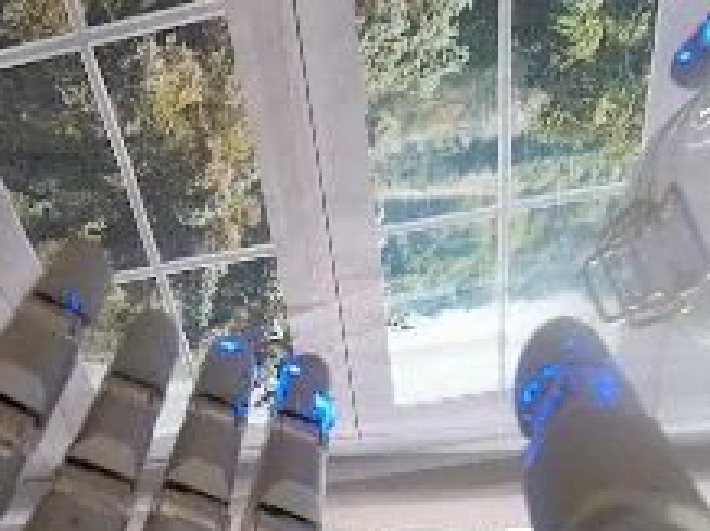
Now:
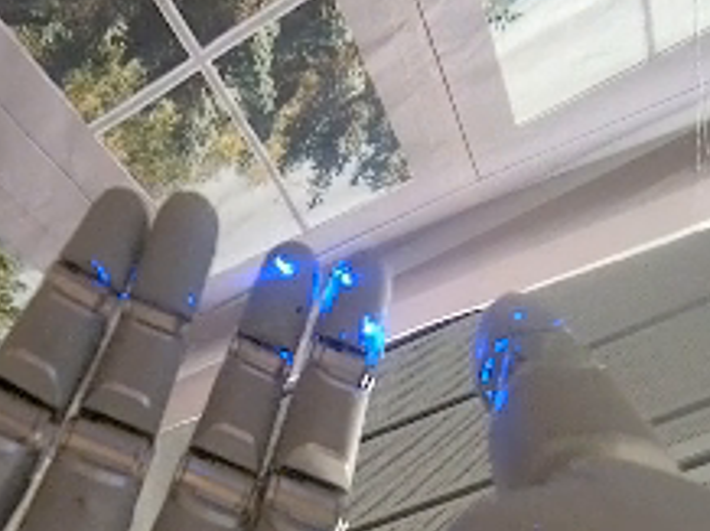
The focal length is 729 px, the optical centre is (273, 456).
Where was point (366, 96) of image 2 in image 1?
[283, 342]
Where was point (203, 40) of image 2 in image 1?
[164, 257]
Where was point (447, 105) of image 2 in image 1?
[344, 372]
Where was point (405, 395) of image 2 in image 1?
out of view
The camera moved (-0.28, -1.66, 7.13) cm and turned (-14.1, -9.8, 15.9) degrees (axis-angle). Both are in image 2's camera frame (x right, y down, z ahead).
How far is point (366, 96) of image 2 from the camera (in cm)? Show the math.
Match in image 1: (283, 342)
Lens distortion: small, but non-square pixels can throw off triangulation
Depth ~ 63.9 cm
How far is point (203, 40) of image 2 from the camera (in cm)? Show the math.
Match in image 1: (164, 257)
Lens distortion: small, but non-square pixels can throw off triangulation
Depth ~ 59.1 cm
